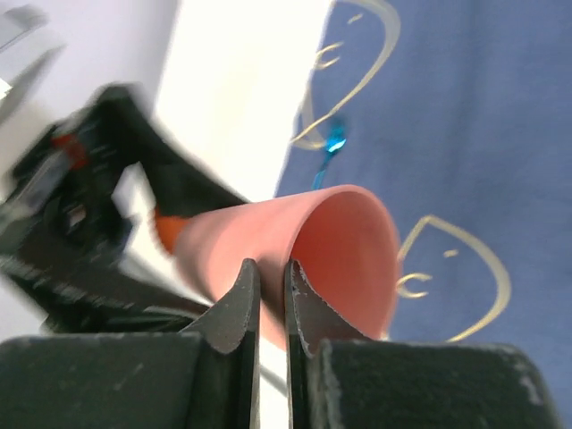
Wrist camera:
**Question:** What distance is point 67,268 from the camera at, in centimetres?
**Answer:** 14.3cm.

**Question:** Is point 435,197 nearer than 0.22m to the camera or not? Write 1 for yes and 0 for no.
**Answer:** 0

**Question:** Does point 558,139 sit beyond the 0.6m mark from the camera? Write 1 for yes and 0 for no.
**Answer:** 0

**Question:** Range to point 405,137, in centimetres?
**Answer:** 41.1cm.

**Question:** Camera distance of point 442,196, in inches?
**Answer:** 15.1in.

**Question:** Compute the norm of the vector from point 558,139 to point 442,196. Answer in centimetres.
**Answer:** 11.3cm.

